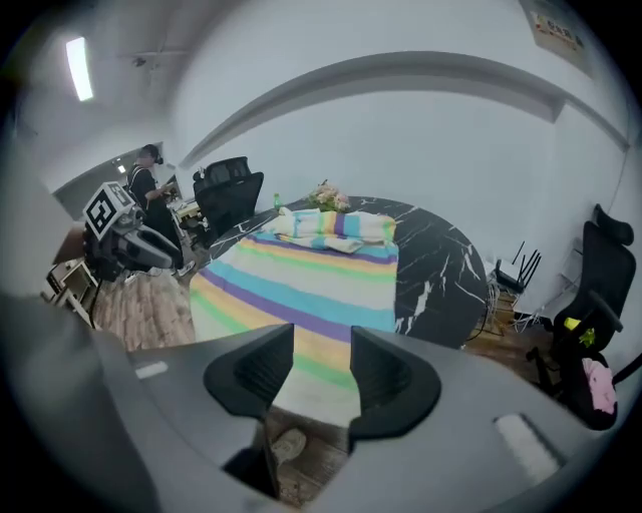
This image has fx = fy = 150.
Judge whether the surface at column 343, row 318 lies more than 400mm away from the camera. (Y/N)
N

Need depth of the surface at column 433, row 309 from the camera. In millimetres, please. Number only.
189

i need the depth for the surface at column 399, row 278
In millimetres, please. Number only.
252

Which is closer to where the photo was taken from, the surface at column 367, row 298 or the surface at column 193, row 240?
surface at column 367, row 298

